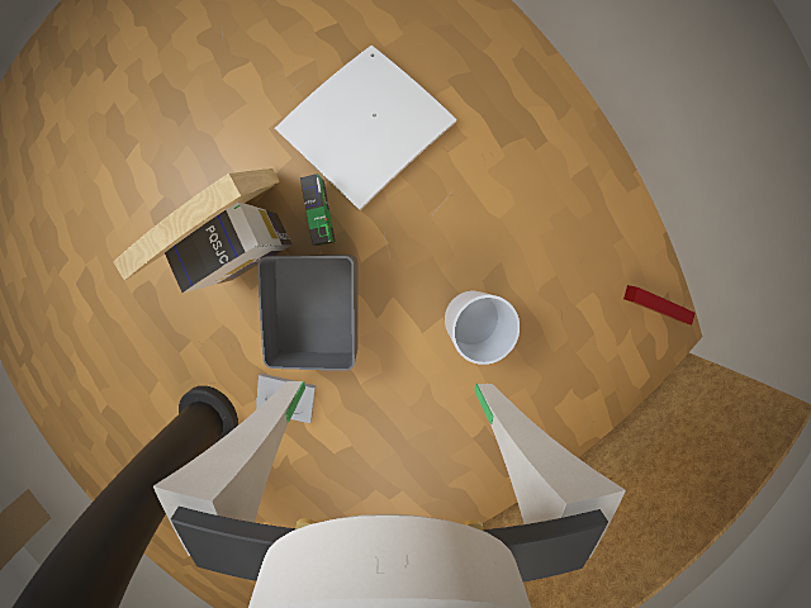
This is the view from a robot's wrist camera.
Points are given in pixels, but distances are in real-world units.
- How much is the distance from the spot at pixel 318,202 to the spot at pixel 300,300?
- 122 mm
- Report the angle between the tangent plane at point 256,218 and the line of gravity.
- 0°
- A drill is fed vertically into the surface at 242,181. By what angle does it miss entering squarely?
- 90°
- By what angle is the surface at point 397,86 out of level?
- 0°
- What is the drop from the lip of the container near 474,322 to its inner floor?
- 58 mm
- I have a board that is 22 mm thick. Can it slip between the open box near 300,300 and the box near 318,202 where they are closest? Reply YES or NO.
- NO
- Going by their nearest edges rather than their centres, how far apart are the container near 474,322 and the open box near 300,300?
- 101 mm
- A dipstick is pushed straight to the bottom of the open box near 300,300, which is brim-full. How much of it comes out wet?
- 56 mm
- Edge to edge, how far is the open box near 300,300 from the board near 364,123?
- 53 mm
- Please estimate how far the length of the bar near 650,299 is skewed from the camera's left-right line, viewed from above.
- 15°
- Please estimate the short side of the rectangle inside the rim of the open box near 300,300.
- 97 mm
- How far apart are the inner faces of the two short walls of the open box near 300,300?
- 116 mm
